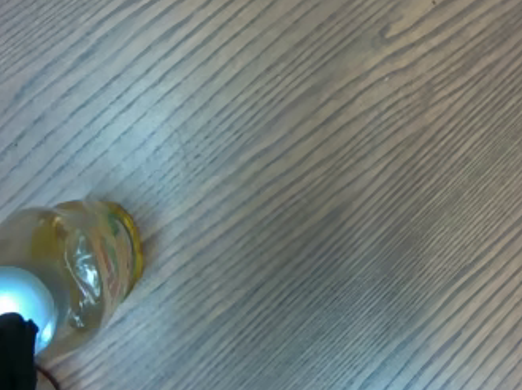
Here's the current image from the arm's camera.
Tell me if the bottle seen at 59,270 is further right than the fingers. No
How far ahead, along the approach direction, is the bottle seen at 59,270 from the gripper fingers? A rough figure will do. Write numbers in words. Eight centimetres
